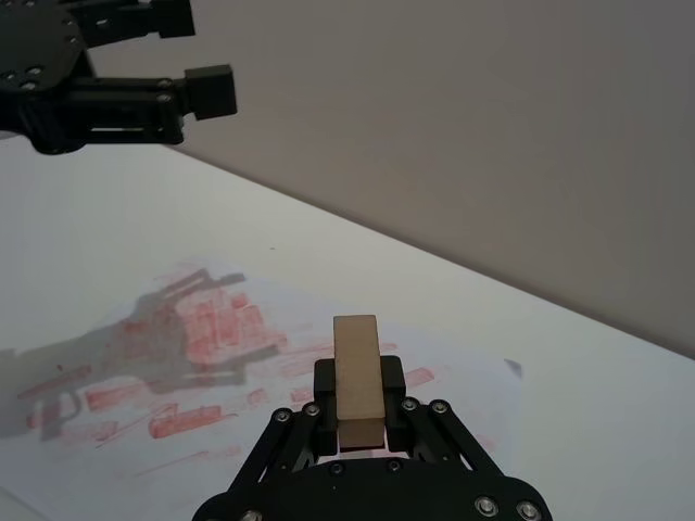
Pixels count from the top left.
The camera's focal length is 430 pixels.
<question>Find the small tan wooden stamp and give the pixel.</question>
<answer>(357, 364)</answer>
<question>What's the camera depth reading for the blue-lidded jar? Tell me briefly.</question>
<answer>I don't see the blue-lidded jar anywhere in the frame.</answer>
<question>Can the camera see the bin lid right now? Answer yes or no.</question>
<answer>no</answer>
